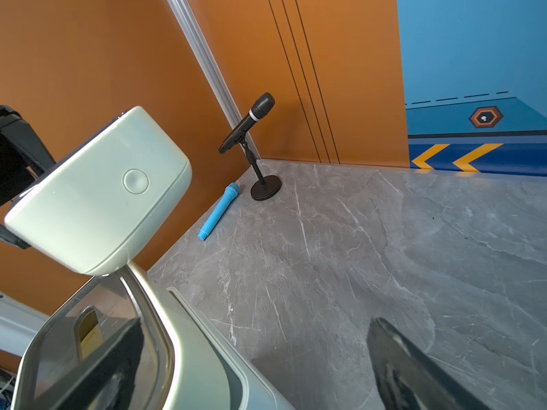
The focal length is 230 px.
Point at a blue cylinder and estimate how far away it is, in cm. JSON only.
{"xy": [218, 211], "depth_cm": 81.1}
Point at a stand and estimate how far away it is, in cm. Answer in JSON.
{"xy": [266, 188], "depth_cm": 81.2}
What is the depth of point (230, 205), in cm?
86.0
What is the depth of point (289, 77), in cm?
68.4
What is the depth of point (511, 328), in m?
0.312
